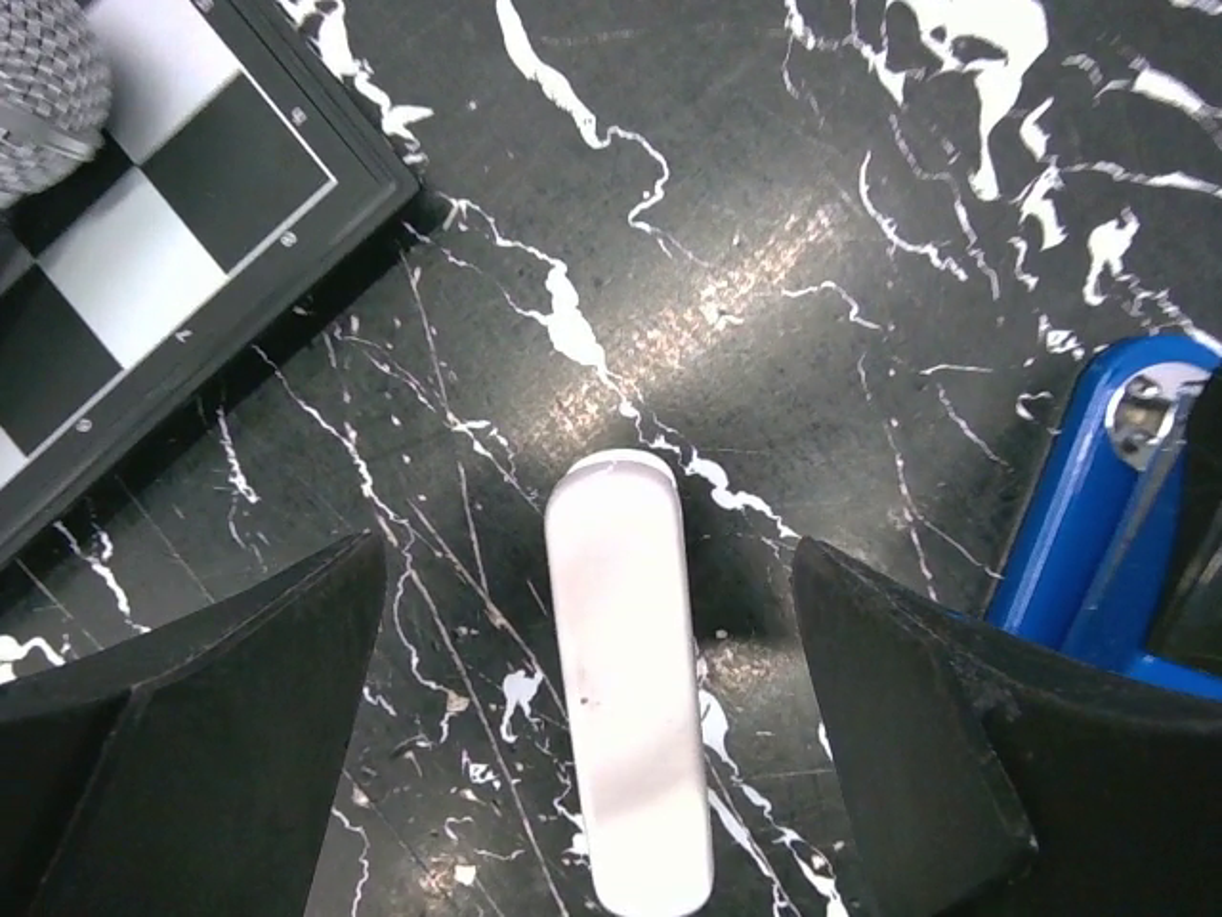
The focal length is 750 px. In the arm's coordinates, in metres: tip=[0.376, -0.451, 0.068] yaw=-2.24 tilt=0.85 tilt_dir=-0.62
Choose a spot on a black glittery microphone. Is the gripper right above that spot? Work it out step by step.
Black glittery microphone: pixel (52, 62)
Spot straight below the gripper: (587, 555)
Error right in the picture ~ -0.109 m
Error up in the picture ~ 0.100 m
Picture right, in the arm's axes = (cos(yaw), sin(yaw)) = (cos(-2.24), sin(-2.24)) = (-0.620, -0.784)
Picture up, in the arm's axes = (-sin(yaw), cos(yaw)) = (0.784, -0.620)
Move = error right * picture right + error up * picture up = -0.109 * (-0.620, -0.784) + 0.100 * (0.784, -0.620) = (0.146, 0.023) m
New position = tip + move = (0.376, -0.451) + (0.146, 0.023) = (0.522, -0.428) m
Distance to move = sqrt(0.146**2 + 0.023**2) = 0.148 m
Lined up (within 0.02 m)? 0.148 >= 0.02, so no
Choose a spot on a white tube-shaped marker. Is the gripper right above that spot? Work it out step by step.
White tube-shaped marker: pixel (617, 562)
Spot straight below the gripper: (587, 555)
Error right in the picture ~ 0.006 m
Error up in the picture ~ -0.001 m
Picture right, in the arm's axes = (cos(yaw), sin(yaw)) = (cos(-2.24), sin(-2.24)) = (-0.620, -0.784)
Picture up, in the arm's axes = (-sin(yaw), cos(yaw)) = (0.784, -0.620)
Move = error right * picture right + error up * picture up = 0.006 * (-0.620, -0.784) + (-0.001) * (0.784, -0.620) = (-0.005, -0.004) m
New position = tip + move = (0.376, -0.451) + (-0.005, -0.004) = (0.371, -0.455) m
Distance to move = sqrt((-0.005)**2 + (-0.004)**2) = 0.006 m
Lined up (within 0.02 m)? 0.006 < 0.02, so yes
